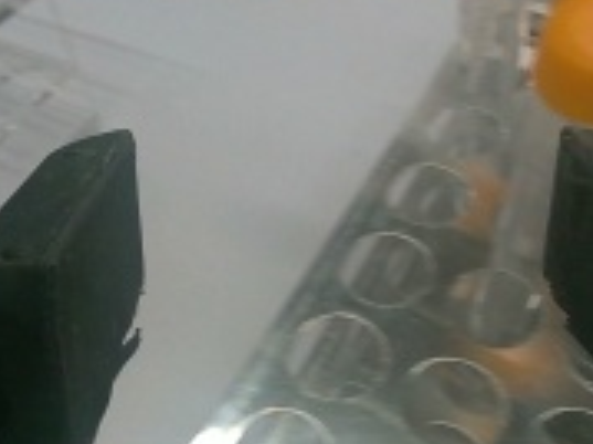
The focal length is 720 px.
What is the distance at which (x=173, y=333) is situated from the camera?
0.24 m

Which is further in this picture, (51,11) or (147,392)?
(51,11)

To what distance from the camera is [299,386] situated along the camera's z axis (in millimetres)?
140

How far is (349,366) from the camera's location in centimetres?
14.1

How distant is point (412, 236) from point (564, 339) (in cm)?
3.8

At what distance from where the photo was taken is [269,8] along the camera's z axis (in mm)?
346

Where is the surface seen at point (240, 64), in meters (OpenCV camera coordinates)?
(-0.025, -0.071, 0.321)

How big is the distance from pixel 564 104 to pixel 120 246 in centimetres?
7.3

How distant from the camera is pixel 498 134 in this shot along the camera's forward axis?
180mm

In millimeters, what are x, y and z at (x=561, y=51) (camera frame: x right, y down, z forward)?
(42, -27, 112)

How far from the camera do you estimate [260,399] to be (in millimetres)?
139

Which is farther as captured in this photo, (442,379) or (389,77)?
(389,77)

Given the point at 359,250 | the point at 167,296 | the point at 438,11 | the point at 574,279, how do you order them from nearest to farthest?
the point at 574,279
the point at 359,250
the point at 167,296
the point at 438,11

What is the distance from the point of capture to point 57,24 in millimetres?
351

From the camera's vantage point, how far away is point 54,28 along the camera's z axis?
34.9cm

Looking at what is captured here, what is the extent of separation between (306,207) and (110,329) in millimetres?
179

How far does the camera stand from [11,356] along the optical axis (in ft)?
0.24

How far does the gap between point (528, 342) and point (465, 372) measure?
0.047 ft

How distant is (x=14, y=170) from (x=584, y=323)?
24.5 cm

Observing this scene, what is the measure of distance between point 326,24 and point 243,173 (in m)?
0.10

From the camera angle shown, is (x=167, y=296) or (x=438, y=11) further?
(x=438, y=11)

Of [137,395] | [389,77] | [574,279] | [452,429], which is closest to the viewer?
[574,279]

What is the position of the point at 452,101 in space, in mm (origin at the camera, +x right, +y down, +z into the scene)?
(41, -32, 189)
